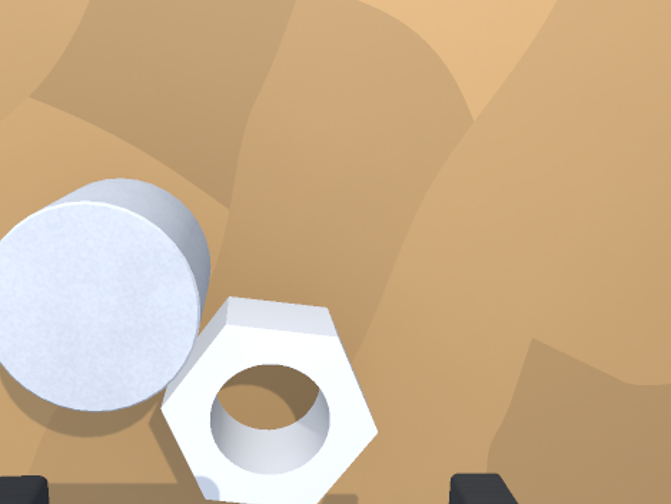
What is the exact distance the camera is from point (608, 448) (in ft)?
0.580

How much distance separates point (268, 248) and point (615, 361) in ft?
0.276

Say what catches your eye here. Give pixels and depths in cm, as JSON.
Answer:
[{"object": "nut", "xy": [268, 454], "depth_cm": 15.4}, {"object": "cylinder", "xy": [98, 295], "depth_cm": 11.9}]

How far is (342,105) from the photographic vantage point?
0.152 m

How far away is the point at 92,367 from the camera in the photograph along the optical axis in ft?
0.400

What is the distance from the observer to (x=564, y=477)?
0.177 meters

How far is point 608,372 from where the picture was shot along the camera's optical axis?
172 millimetres

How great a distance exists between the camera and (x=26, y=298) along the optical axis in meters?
0.118

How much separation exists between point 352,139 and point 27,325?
0.250 ft

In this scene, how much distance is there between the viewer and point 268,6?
0.479ft

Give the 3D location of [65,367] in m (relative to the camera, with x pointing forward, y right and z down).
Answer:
(0.121, -0.048, 0.020)

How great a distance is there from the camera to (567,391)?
17.2 centimetres

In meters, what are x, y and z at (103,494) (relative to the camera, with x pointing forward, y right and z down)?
(0.165, -0.055, 0.058)
